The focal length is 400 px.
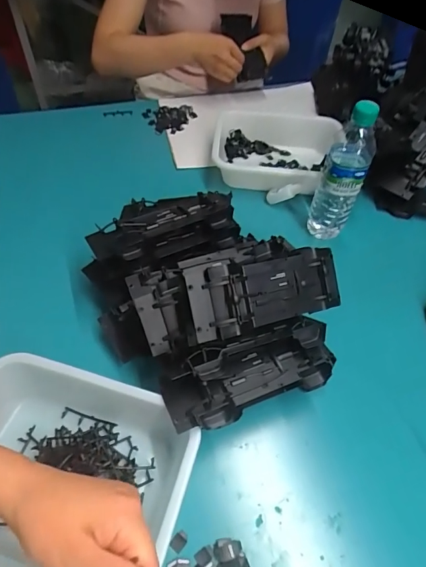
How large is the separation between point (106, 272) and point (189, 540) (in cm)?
31.9

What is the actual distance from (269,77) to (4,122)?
0.61 m

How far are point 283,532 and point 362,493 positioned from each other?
0.10 metres

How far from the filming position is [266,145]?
82.6 cm

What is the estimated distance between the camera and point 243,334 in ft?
1.53

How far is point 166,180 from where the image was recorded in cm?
102.9

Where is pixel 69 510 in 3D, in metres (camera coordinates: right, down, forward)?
(-0.091, 0.145, 0.257)

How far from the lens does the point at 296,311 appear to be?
46.8 cm

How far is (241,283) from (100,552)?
26.8cm

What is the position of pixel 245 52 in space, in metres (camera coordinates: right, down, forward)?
(0.074, -0.521, 0.907)

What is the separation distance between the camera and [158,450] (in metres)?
0.46

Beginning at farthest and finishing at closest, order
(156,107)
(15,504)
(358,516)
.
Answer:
1. (156,107)
2. (358,516)
3. (15,504)

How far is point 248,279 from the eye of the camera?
440mm

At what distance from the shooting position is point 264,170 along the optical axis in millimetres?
721

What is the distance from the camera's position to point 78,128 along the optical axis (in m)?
0.90

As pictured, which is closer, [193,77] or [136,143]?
[136,143]

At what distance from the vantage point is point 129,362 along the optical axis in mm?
514

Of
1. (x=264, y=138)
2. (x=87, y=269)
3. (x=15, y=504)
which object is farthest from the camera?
(x=264, y=138)

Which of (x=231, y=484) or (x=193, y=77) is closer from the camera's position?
(x=231, y=484)

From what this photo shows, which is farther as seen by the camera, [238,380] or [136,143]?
[136,143]

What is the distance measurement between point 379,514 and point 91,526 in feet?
1.11

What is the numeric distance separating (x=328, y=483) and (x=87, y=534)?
30.7 cm

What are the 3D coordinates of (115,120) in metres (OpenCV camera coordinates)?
(-0.214, -0.358, 0.886)
